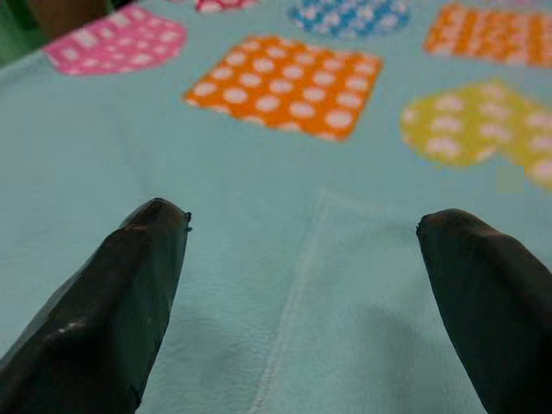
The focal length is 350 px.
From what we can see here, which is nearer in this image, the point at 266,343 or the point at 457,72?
the point at 266,343

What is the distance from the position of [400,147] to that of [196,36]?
23.3 centimetres

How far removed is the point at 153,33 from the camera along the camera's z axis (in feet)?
1.135

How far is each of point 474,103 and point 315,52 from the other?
0.461ft

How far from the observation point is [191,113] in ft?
0.821

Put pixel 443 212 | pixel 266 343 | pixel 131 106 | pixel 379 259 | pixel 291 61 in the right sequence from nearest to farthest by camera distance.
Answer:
pixel 443 212 → pixel 266 343 → pixel 379 259 → pixel 131 106 → pixel 291 61

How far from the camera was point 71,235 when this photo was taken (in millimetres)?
176

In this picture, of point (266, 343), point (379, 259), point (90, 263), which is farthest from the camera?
point (379, 259)

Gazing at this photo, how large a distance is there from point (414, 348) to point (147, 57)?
30.6cm

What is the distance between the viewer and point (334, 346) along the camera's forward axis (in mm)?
137

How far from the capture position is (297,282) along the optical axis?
15.6cm

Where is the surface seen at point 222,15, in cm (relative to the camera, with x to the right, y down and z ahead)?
(-5.8, -19.9, 37.3)

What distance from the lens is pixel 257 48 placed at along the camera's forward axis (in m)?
0.321

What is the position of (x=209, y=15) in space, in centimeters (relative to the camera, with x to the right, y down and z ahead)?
(-7.2, -20.1, 37.5)

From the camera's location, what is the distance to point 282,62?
30.3cm

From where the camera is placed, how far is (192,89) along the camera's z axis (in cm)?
27.4

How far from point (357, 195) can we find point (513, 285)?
13.0 cm

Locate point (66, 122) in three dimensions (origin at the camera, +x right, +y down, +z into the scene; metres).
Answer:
(-0.145, -0.057, 0.244)

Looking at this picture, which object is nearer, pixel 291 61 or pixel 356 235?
pixel 356 235

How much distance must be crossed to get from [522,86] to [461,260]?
10.29 inches

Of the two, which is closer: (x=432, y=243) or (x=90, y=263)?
(x=90, y=263)

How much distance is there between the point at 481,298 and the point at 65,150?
23.6 cm

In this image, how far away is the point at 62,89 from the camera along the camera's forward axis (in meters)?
0.275
